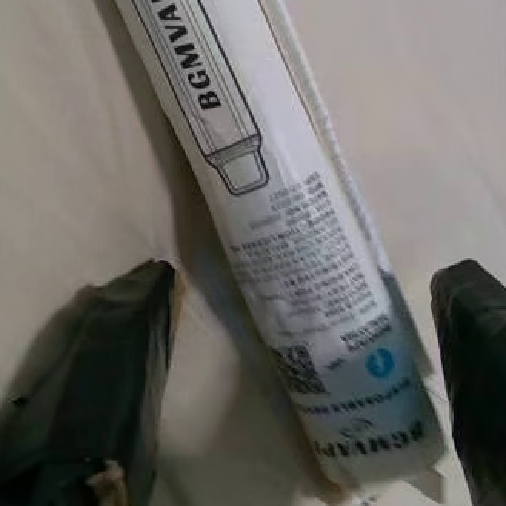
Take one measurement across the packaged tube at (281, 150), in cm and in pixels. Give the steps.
Real size: about 2.3 cm
Opposite edges: (200, 186), (331, 129)
Apparent size = sqrt((331 - 200)^2 + (186 - 129)^2) = 143 px
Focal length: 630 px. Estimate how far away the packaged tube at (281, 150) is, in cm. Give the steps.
Depth = focal length * real size / apparent size = 630 * 2.3 / 143 = 10.1 cm
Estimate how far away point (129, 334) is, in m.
0.077
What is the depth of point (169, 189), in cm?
10.9
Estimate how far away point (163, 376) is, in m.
0.087
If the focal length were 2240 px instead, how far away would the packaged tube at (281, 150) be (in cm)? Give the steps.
Depth = focal length * real size / apparent size = 2240 * 2.3 / 143 = 36.0 cm
